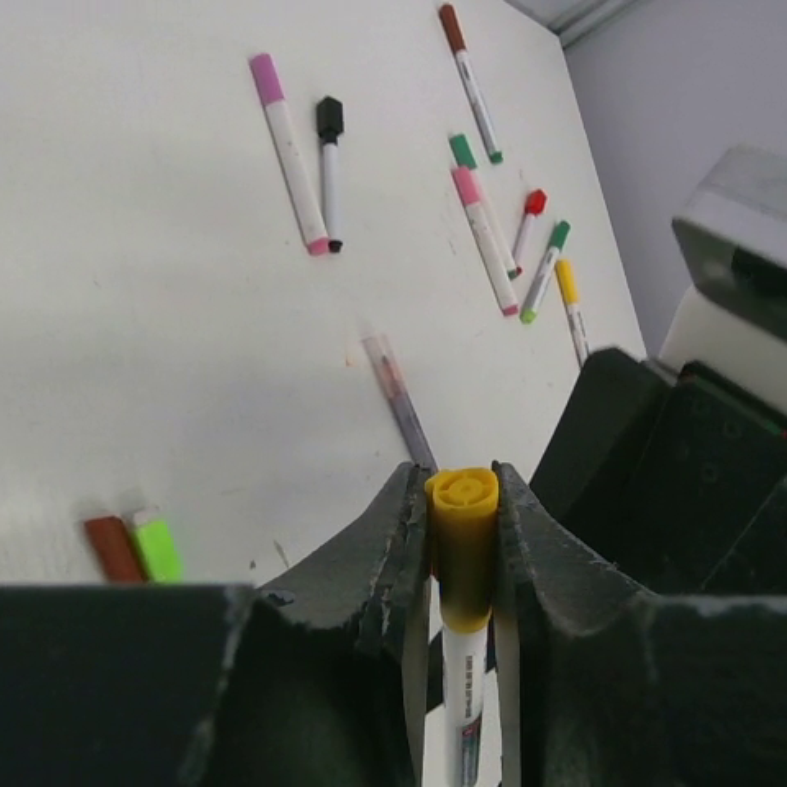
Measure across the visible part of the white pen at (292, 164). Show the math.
Physical size ≈ 12.3 cm
Edges: (259, 54), (320, 253)
Apparent size = √((320 - 259)² + (253 - 54)²) = 208 px
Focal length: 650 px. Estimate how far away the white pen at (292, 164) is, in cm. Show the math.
Distance = focal length × physical size / apparent size = 650 × 12.3 / 208 = 38.4 cm
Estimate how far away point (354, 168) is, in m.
0.423
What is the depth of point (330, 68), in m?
0.429
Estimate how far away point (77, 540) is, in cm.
25.2
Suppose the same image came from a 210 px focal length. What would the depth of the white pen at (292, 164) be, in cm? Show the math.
Distance = focal length × physical size / apparent size = 210 × 12.3 / 208 = 12.4 cm
